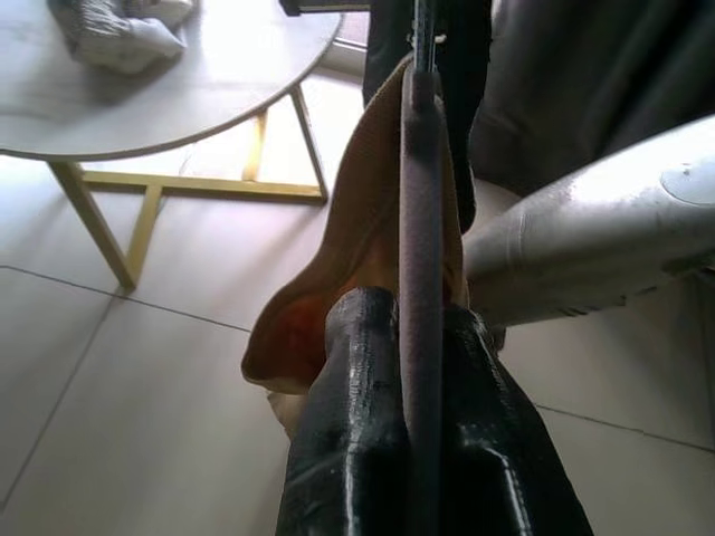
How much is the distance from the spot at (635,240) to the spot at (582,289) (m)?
0.053 meters
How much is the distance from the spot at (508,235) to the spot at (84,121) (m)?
0.400 meters
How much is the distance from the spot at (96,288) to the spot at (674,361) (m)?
1.104 meters
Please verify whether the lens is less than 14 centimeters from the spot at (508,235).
No
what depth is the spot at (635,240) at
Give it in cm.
24.2 centimeters
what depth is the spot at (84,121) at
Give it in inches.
16.5 inches
